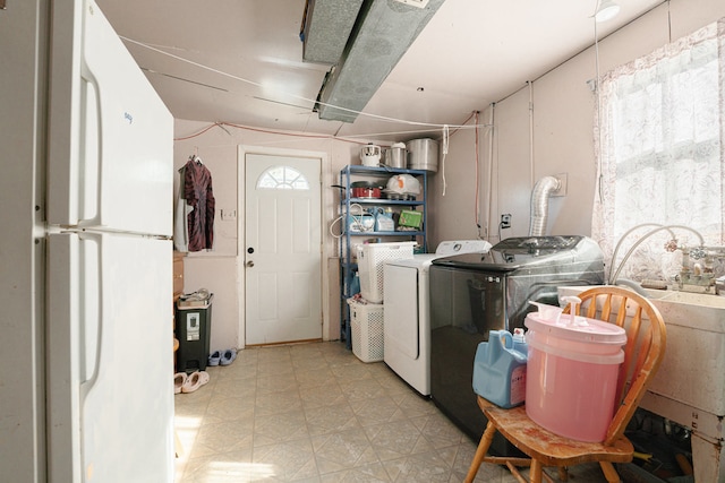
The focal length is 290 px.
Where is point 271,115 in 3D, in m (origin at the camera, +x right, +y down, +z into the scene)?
(-0.91, -1.26, 2.90)

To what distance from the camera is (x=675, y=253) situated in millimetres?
1412

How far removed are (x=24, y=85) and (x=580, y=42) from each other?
2.54 metres

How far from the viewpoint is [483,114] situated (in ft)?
9.14

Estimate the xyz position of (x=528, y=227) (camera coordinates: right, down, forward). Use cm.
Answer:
(132, -11, 231)

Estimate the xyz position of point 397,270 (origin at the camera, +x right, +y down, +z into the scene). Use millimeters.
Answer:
(282, 240, 2363)

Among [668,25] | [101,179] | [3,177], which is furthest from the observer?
[668,25]

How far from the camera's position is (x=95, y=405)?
72 centimetres

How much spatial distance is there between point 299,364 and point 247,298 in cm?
97

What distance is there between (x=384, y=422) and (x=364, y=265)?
4.46 ft

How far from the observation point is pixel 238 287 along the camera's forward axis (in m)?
3.14

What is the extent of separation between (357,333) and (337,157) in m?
2.02

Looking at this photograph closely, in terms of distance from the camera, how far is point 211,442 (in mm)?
1669

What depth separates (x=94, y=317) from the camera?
709 mm

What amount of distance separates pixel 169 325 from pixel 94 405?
2.16 ft

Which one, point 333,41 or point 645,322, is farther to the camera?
point 333,41

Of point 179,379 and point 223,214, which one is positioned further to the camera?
point 223,214

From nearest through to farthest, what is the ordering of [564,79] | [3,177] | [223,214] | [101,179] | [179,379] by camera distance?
[3,177], [101,179], [564,79], [179,379], [223,214]

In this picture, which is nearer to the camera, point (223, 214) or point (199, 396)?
point (199, 396)

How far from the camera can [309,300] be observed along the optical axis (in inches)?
133

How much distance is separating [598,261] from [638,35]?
126cm

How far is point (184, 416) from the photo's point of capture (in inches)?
75.4

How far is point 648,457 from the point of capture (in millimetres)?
1211
